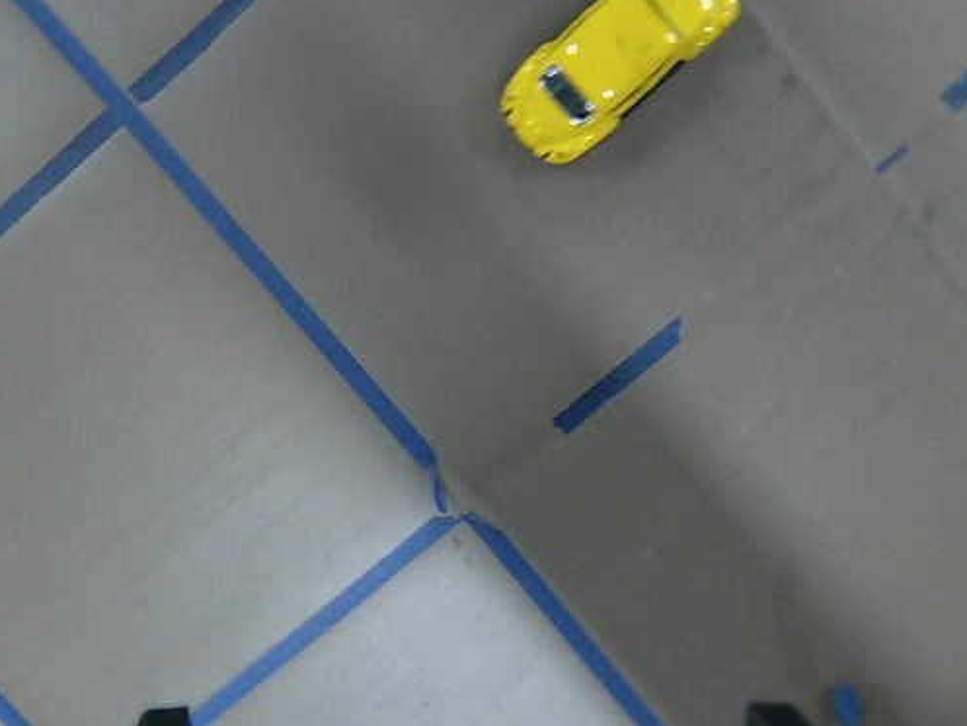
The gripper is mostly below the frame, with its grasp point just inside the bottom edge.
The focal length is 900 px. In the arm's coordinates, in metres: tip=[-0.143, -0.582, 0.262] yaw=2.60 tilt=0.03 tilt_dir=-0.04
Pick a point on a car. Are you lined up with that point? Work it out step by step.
Car: pixel (622, 49)
Spot straight below the gripper: (444, 443)
Offset right in the image ≈ 0.075 m
Offset up in the image ≈ 0.171 m
Image right, in the arm's axes = (cos(yaw), sin(yaw)) = (cos(2.60), sin(2.60)) = (-0.857, 0.516)
Image up, in the arm's axes = (-sin(yaw), cos(yaw)) = (-0.516, -0.857)
Move = offset right × image right + offset up × image up = 0.075 × (-0.857, 0.516) + 0.171 × (-0.516, -0.857) = (-0.153, -0.108) m
New position = tip + move = (-0.143, -0.582) + (-0.153, -0.108) = (-0.296, -0.690) m
Length of the move = √((-0.153)² + (-0.108)²) = 0.187 m
Lined up (within 0.02 m)? 0.187 ≥ 0.02, so no
